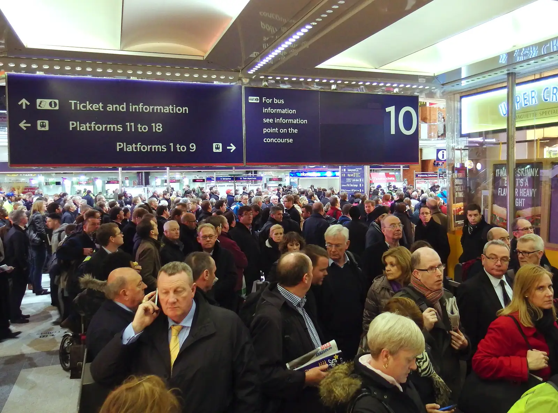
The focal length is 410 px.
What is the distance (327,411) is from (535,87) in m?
5.48

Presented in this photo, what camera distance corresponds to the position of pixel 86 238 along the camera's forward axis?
19.3 feet

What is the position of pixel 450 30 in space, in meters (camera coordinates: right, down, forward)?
(1.61, -1.64, 3.85)

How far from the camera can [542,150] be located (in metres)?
6.01

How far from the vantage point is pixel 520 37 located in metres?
4.19

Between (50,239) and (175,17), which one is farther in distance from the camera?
(50,239)

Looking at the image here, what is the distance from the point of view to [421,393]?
2.35 metres

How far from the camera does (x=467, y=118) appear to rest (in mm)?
6656

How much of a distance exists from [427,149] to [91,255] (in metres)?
26.1

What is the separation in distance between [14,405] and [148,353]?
10.9 ft

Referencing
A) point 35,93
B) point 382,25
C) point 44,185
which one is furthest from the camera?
point 44,185

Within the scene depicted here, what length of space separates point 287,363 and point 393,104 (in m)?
3.33

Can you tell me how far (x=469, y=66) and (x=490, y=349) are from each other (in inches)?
129

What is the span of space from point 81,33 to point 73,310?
10.9 feet

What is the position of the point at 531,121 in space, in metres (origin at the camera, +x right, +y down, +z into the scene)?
(3.74, -1.26, 6.08)

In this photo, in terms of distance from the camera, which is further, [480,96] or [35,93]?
[480,96]

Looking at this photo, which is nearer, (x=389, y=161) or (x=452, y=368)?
(x=452, y=368)

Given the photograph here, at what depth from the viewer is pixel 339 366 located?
2.07 meters

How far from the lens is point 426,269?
301 cm

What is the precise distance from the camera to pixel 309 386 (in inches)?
104

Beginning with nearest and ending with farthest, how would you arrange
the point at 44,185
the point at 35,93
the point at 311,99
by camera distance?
the point at 35,93
the point at 311,99
the point at 44,185

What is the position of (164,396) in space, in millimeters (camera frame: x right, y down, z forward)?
(-426, 703, 1521)

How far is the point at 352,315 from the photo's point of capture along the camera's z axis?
3.73m
